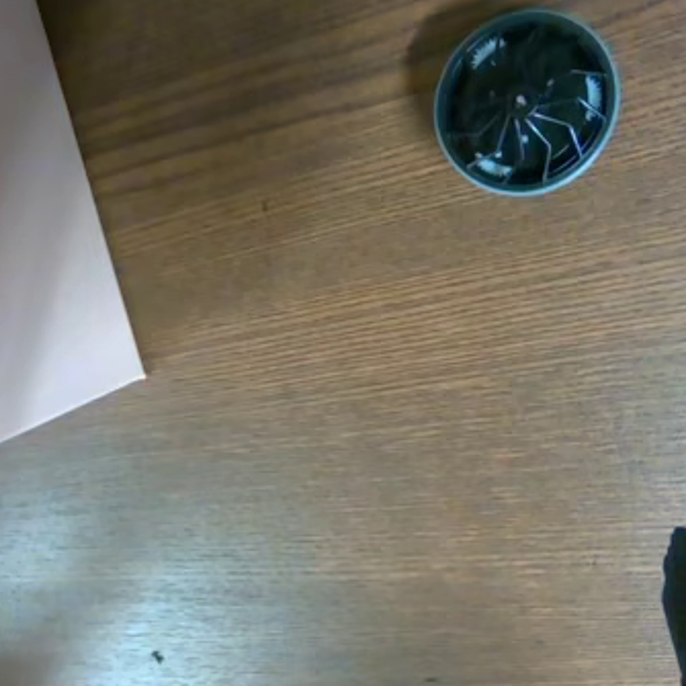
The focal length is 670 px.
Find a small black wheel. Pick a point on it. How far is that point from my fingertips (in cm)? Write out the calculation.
Where the fingertips would meet: at (308, 573), depth ≈ 9.5 cm
Small black wheel: at (527, 99), depth ≈ 19.1 cm
Forward = object depth - fingertip depth = 19.1 - 9.5 = 9.6 cm
Right of the fingertips ≈ 6.3 cm
Down from the fingertips ≈ -10.1 cm
Straight-line distance = sqrt(forward^2 + right^2 + down^2) = sqrt(9.6^2 + 6.3^2 + (-10.1)^2) = 15.3 cm
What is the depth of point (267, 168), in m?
0.252
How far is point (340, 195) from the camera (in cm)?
24.5
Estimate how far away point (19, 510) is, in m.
0.334
